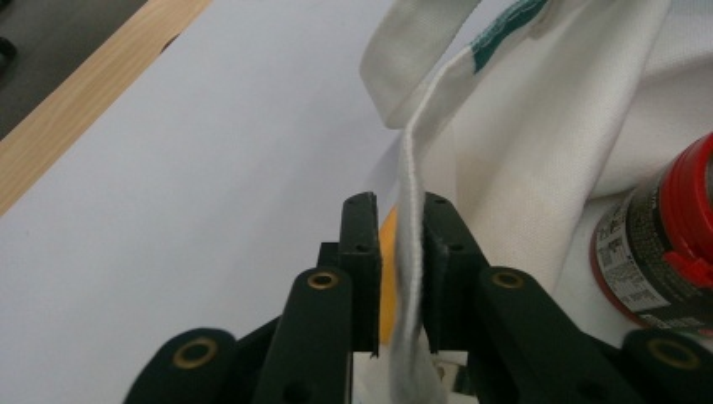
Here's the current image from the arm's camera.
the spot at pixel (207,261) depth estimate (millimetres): 200
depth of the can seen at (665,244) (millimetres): 114
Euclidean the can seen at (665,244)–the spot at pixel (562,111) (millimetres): 56
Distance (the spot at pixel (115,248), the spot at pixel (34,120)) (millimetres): 177
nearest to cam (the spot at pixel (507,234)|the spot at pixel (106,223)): spot at pixel (507,234)
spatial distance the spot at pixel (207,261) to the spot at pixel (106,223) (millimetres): 77
